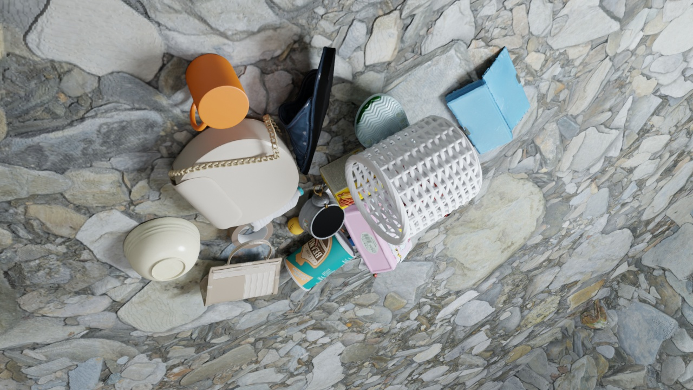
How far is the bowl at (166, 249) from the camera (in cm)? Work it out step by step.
Edges: (123, 249), (200, 249)
True size across the view ≈ 15.5 cm
Size in pixels = 200 - 123 = 77 px
Focal length ≈ 500 px
Depth = focal length * true size / size in pixels = 500 * 15.5 / 77 = 100.6 cm
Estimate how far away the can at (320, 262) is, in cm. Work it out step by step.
Edges: (291, 278), (348, 237)
True size across the view ≈ 16.9 cm
Size in pixels = sqrt((348 - 291)^2 + (278 - 237)^2) = 70 px
Depth = focal length * true size / size in pixels = 500 * 16.9 / 70 = 120.7 cm
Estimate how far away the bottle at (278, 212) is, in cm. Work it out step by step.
Edges: (251, 230), (303, 191)
True size across the view ≈ 13.7 cm
Size in pixels = sqrt((303 - 251)^2 + (230 - 191)^2) = 65 px
Depth = focal length * true size / size in pixels = 500 * 13.7 / 65 = 105.4 cm
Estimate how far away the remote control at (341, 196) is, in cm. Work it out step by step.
Edges: (328, 188), (348, 206)
True size across the view ≈ 6.2 cm
Size in pixels = sqrt((348 - 328)^2 + (206 - 188)^2) = 27 px
Depth = focal length * true size / size in pixels = 500 * 6.2 / 27 = 114.8 cm
